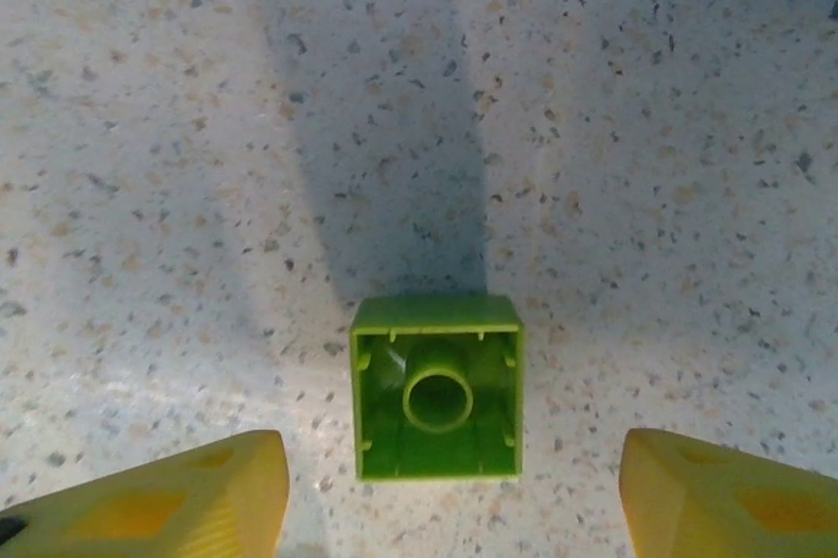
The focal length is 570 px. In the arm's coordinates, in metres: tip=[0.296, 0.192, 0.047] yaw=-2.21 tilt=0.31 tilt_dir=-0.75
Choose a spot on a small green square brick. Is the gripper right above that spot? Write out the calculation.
Small green square brick: pixel (434, 358)
Going straight down, the gripper lands at: (450, 418)
Offset right in the picture ≈ -0.003 m
Offset up in the picture ≈ 0.012 m
Picture right, in the arm's axes = (cos(yaw), sin(yaw)) = (cos(-2.21), sin(-2.21)) = (-0.597, -0.803)
Picture up, in the arm's axes = (-sin(yaw), cos(yaw)) = (0.803, -0.597)
Move = offset right · picture right + offset up · picture up = -0.003 · (-0.597, -0.803) + 0.012 · (0.803, -0.597) = (0.011, -0.005) m
New position = tip + move = (0.296, 0.192) + (0.011, -0.005) = (0.307, 0.187) m
Length of the move = √(0.011² + (-0.005)²) = 0.012 m
Lined up (within 0.02 m)? 0.012 < 0.02, so yes
